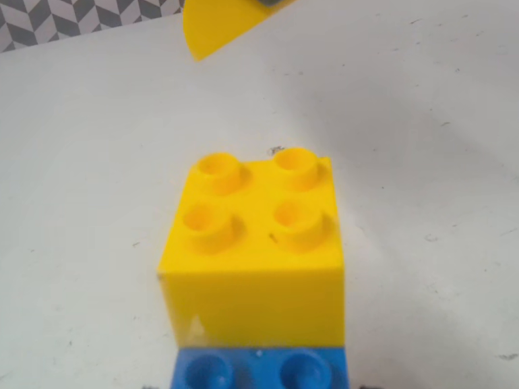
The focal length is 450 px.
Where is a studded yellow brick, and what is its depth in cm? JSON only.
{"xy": [251, 263], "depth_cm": 7.6}
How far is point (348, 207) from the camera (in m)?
0.194
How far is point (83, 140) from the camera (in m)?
0.273
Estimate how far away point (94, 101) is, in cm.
31.8
